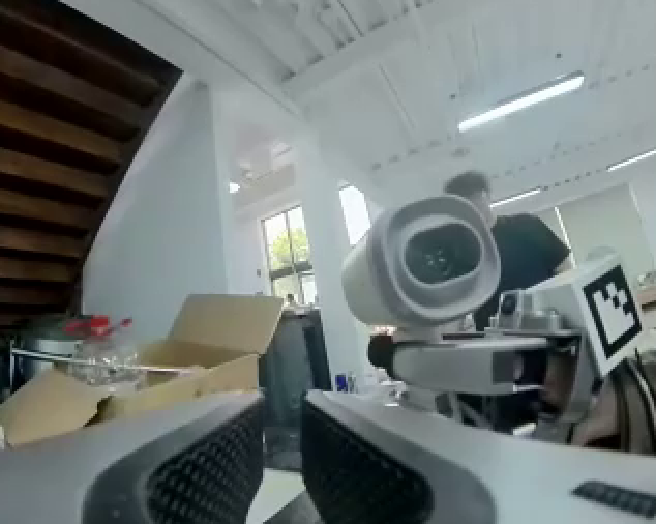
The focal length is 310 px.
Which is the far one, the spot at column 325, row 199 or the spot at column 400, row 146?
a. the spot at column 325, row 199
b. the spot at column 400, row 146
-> b
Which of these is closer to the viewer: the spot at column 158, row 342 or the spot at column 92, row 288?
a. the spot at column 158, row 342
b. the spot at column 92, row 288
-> a
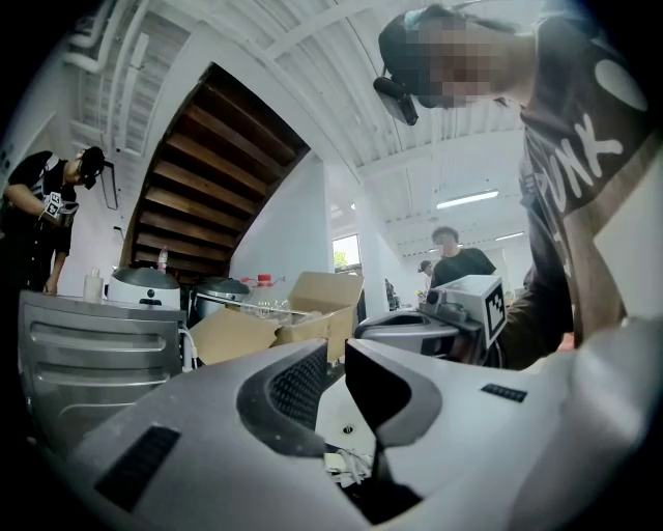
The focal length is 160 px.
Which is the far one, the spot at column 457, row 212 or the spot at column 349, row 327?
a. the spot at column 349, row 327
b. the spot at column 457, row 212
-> b
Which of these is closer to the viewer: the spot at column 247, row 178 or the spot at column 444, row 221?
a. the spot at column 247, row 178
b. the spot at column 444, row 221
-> a
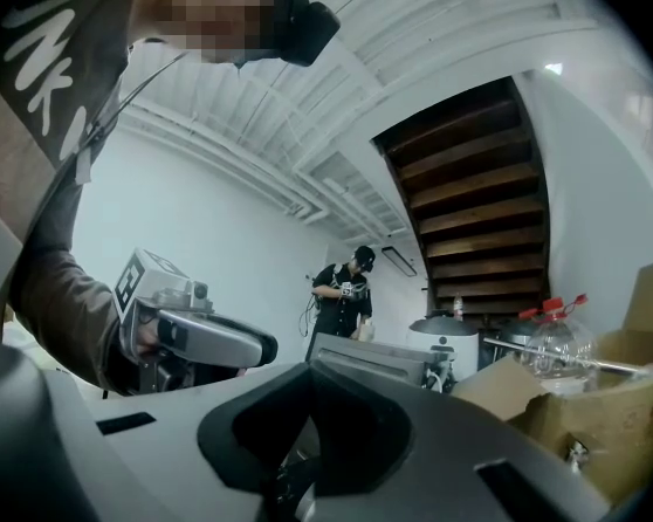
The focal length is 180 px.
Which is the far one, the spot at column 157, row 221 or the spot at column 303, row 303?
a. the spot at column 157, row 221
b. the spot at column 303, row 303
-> b
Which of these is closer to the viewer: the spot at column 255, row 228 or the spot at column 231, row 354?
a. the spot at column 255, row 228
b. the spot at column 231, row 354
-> b
